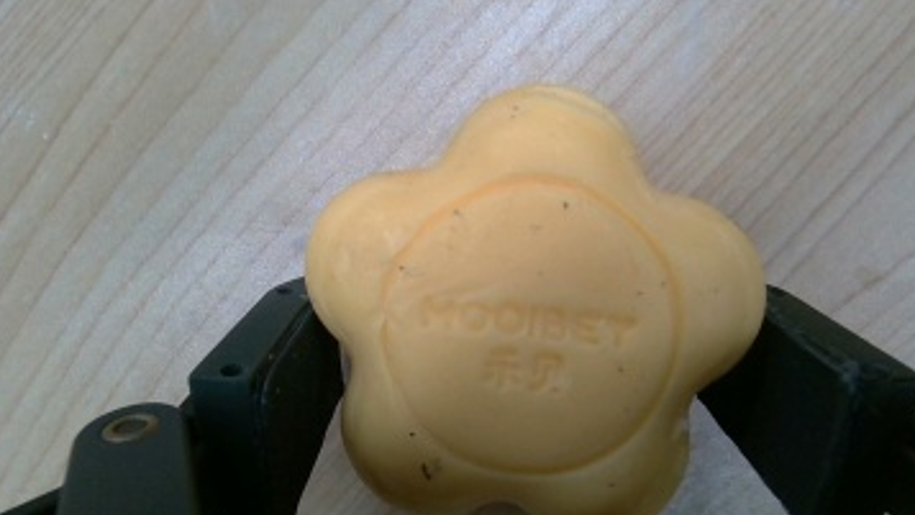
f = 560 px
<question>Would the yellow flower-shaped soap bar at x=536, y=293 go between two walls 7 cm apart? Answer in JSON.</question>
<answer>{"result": true}</answer>
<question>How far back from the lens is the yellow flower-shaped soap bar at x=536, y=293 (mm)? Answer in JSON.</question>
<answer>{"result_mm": 59}</answer>
